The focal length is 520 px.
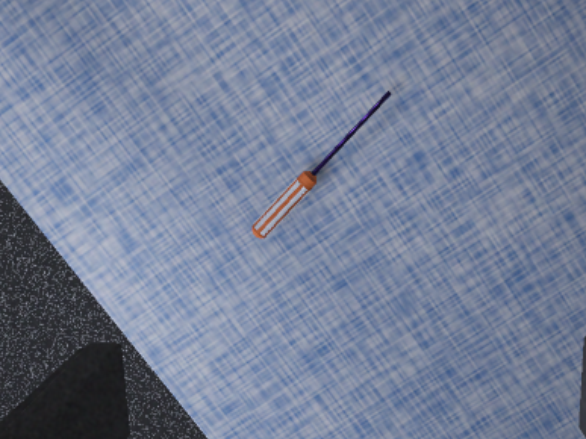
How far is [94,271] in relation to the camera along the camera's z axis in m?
0.415

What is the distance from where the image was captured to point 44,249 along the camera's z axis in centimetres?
135.0

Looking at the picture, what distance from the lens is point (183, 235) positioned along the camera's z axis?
40.2cm

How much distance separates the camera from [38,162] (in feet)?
1.298

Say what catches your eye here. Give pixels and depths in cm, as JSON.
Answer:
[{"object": "screwdriver", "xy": [302, 185], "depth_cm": 37.0}]

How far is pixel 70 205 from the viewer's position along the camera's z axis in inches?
15.84

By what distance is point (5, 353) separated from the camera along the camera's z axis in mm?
1434

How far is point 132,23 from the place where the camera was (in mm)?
363
